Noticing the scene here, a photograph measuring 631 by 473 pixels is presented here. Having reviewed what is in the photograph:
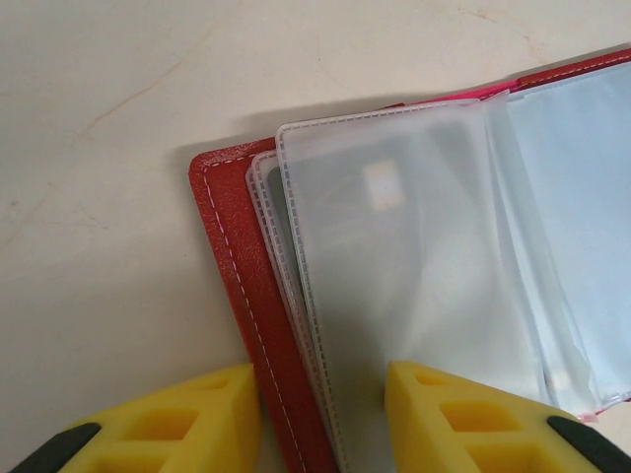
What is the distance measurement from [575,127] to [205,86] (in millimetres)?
111

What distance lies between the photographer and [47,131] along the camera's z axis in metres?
0.085

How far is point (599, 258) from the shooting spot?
0.119 m

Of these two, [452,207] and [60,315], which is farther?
[452,207]

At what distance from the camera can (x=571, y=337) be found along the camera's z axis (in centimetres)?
11.5

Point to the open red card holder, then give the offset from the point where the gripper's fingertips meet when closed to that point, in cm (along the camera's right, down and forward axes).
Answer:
(232, 256), offset (-2.1, -3.0, -0.2)

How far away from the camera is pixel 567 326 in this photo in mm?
114

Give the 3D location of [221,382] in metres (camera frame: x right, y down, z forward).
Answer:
(-0.020, 0.030, 0.080)

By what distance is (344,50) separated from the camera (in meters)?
0.105

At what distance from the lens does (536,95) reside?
11.7 centimetres

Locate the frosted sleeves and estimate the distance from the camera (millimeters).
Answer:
[414, 296], 100 millimeters

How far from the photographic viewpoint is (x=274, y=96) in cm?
9.9

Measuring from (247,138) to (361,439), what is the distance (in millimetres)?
80

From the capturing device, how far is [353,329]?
9.6cm

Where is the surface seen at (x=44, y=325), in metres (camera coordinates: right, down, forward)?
(-0.058, 0.019, 0.082)

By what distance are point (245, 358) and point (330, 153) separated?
2.14 inches

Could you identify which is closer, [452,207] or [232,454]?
[232,454]

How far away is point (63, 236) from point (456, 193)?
0.318 ft
